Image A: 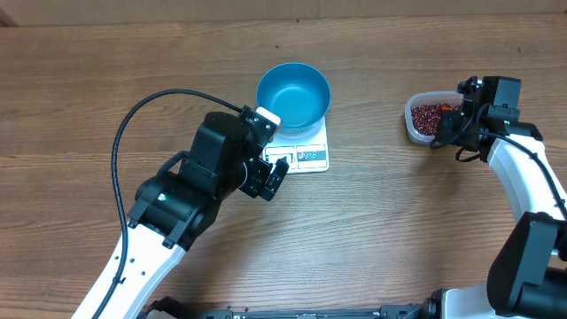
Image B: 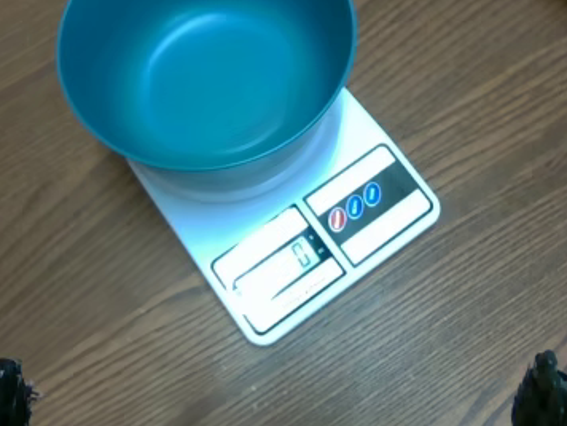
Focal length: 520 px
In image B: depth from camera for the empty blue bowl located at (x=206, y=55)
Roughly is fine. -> 0.35 m, roughly.
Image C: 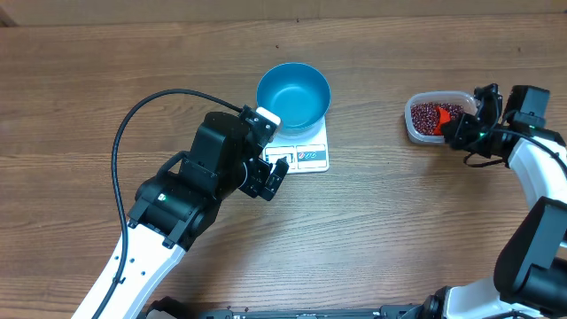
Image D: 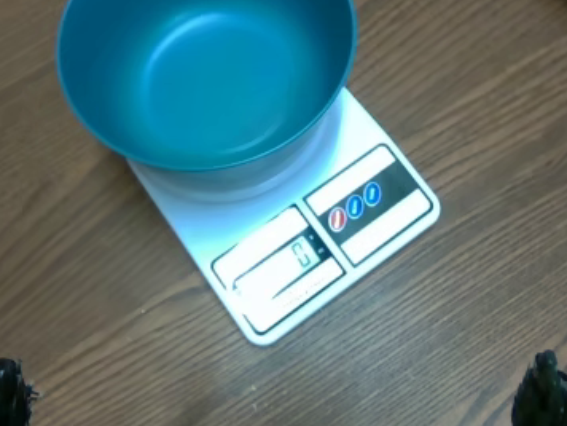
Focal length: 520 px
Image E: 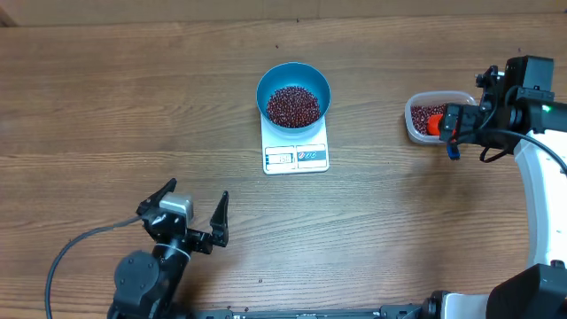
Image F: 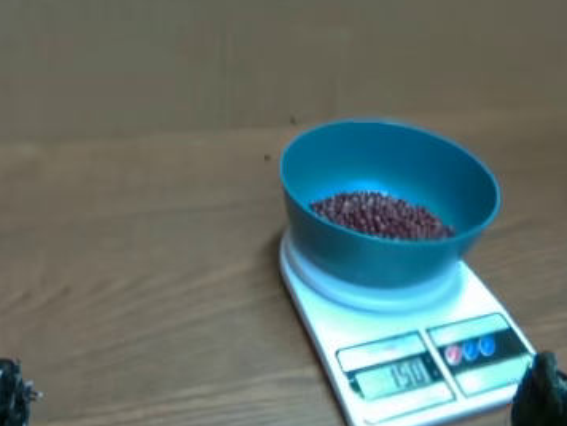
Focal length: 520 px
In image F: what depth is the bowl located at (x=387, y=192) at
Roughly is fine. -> Roughly 0.48 m.
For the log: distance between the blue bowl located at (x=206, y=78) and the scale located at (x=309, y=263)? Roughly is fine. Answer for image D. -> Estimated: 0.14 m.
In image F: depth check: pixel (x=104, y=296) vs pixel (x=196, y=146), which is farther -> I think pixel (x=196, y=146).
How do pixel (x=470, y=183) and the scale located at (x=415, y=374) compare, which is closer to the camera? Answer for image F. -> I'd say the scale located at (x=415, y=374).
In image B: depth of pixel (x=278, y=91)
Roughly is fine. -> I'd estimate 0.34 m.
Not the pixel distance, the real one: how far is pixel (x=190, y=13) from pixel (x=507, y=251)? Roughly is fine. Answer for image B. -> Approximately 0.27 m.
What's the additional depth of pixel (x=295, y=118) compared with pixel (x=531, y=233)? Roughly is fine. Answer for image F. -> It's 0.16 m deeper.
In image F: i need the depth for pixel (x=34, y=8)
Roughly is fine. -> I'd say 0.52 m.
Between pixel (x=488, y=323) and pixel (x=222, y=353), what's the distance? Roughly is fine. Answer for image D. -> It comes to 0.17 m.
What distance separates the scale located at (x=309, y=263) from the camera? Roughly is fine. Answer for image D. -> The depth is 0.33 m.
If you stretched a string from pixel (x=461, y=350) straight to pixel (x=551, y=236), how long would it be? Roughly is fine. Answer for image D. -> About 0.10 m apart.
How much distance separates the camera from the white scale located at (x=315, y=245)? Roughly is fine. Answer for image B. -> 0.33 m or so.
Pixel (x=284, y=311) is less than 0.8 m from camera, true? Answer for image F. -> yes
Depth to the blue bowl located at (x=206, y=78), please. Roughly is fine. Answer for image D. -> Roughly 0.35 m from the viewpoint.
